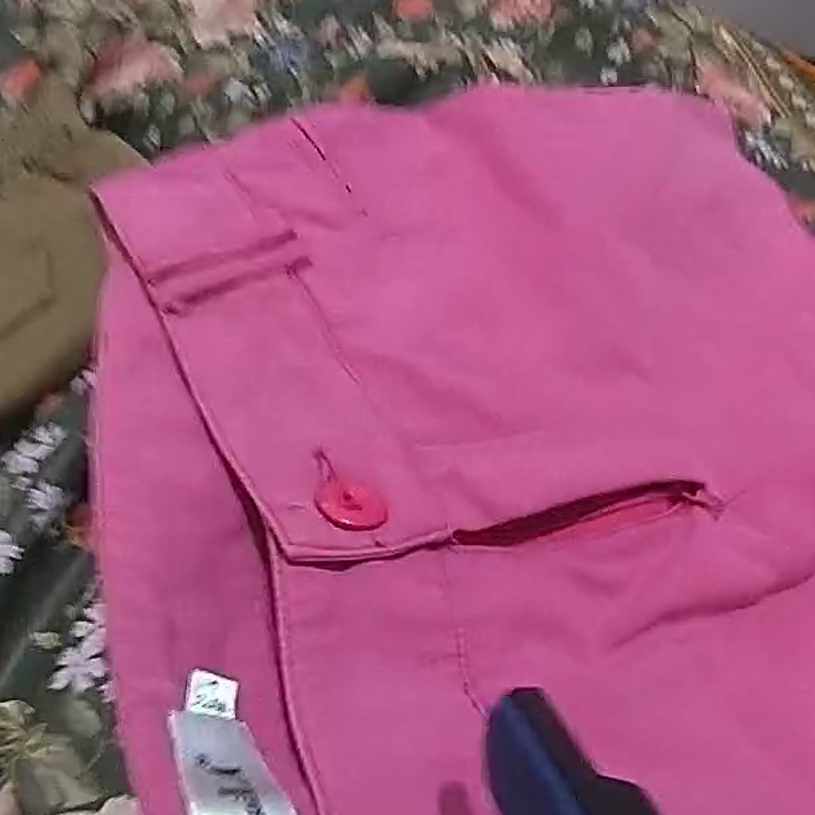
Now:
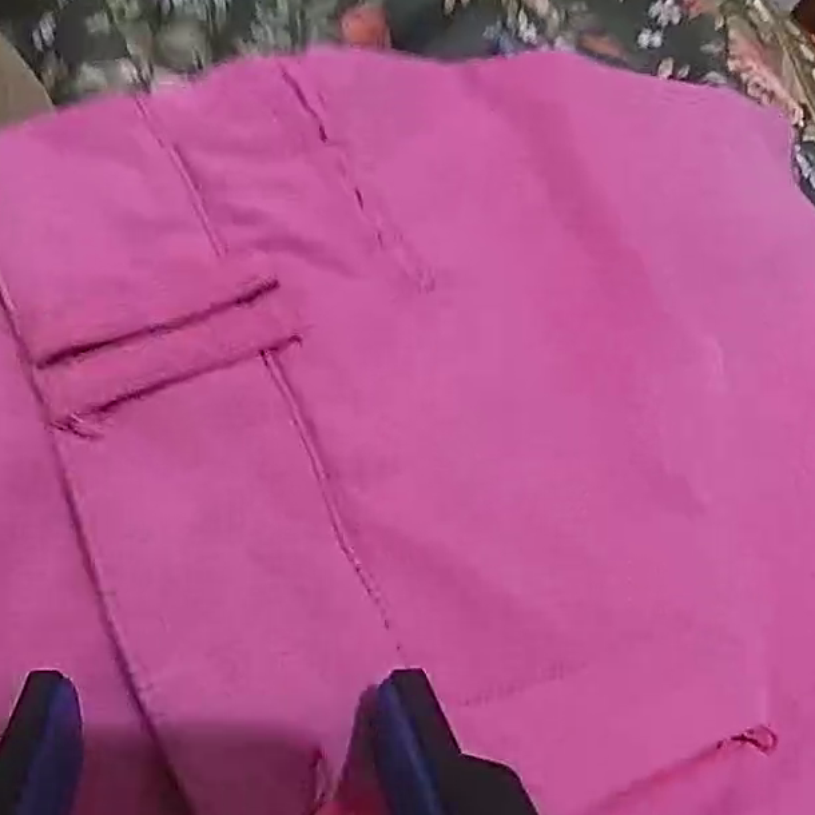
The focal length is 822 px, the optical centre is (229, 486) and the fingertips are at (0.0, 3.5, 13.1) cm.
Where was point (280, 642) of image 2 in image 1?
[299, 407]
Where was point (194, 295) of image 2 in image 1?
[242, 240]
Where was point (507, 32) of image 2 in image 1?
[473, 86]
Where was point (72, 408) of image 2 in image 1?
[170, 297]
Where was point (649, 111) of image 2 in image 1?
[576, 109]
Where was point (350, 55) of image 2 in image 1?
[343, 109]
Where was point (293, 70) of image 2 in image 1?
[302, 122]
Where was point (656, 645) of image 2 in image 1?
[594, 428]
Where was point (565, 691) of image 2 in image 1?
[516, 445]
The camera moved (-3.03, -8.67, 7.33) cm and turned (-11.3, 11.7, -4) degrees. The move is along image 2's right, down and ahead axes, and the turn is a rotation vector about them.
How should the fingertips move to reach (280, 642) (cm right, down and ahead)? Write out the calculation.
Same point in image 1: (299, 407)
Lens distortion: small
Without the rotation = (299, 407) rotated by (11.3, -11.7, 4) degrees = (141, 236)
Parallax in y = 236 − 642 = -406 px
Pixels from centre = 236 − 486 = -250 px
Depth = (focal length × move down − pixels from centre × move ahead) ÷ parallax = (822 × (-8.67) − (-250) × 7.33) ÷ (-406) = (-7126.74 − (-1832.5)) ÷ (-406) = -5294.24 ÷ (-406) = 13.0 cm
Right of the camera = (x − centre x) × depth ÷ focal length = (280 − 229) × 13.0 ÷ 822 = 0.8 cm
Down from the camera = (y − centre y) × depth ÷ focal length = (642 − 486) × 13.0 ÷ 822 = 2.5 cm
Offset = (right, down, depth) − fingertips = (0.8, 2.5, 13.0) − (0.0, 3.5, 13.1) = (0.8, -1.0, -0.1) cm
Between the fingers? yes
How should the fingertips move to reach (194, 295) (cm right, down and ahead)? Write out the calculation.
Same point in image 1: (242, 240)
Lens distortion: small
Without the rotation = (242, 240) rotated by (11.3, -11.7, 4) degrees = (91, 39)
Parallax in y = 39 − 295 = -256 px
Pixels from centre = 39 − 486 = -447 px
Depth = (focal length × move down − pixels from centre × move ahead) ÷ parallax = (822 × (-8.67) − (-447) × 7.33) ÷ (-256) = (-7126.74 − (-3276.51)) ÷ (-256) = -3850.23 ÷ (-256) = 15.0 cm
Right of the camera = (x − centre x) × depth ÷ focal length = (194 − 229) × 15.0 ÷ 822 = -0.6 cm
Down from the camera = (y − centre y) × depth ÷ focal length = (295 − 486) × 15.0 ÷ 822 = -3.5 cm
Offset = (right, down, depth) − fingertips = (-0.6, -3.5, 15.0) − (0.0, 3.5, 13.1) = (-0.6, -7.0, 1.9) cm
Between the fingers? no
